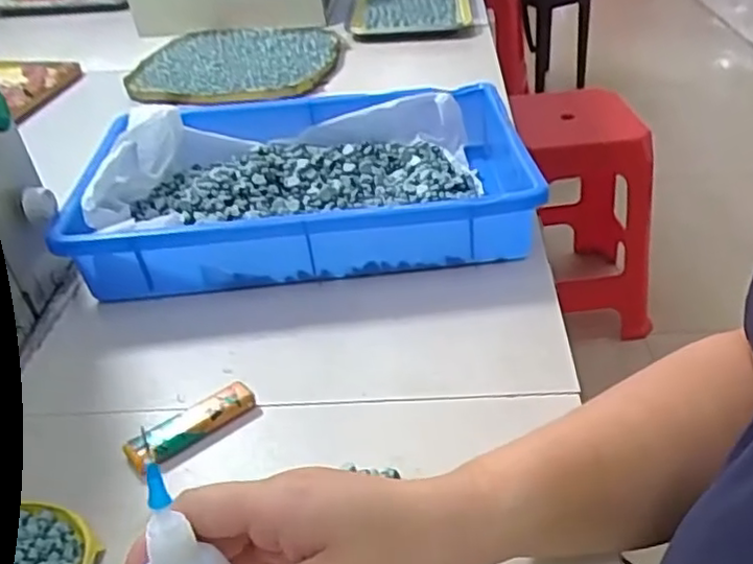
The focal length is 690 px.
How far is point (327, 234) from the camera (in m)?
0.565
